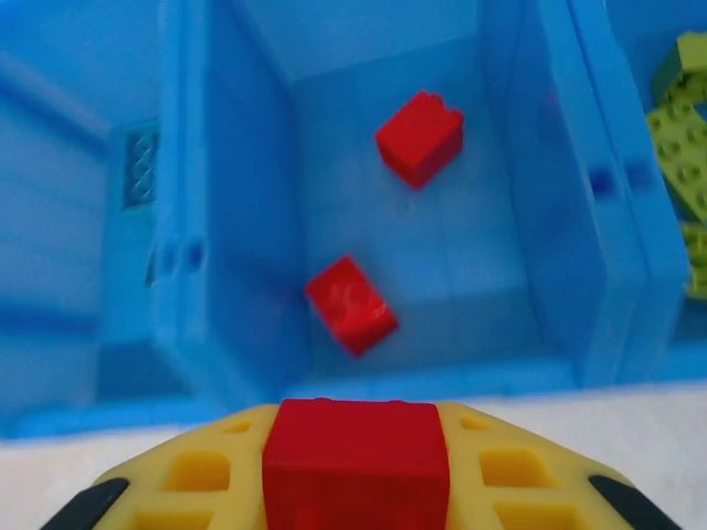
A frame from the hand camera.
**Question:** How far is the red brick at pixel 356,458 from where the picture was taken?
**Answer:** about 0.059 meters

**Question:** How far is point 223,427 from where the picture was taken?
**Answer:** about 0.077 meters

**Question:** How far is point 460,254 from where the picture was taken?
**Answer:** about 0.248 meters

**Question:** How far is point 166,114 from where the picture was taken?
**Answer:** about 0.180 meters

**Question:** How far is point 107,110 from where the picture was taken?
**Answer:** about 0.309 meters

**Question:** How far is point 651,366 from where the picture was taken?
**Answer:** about 0.156 meters

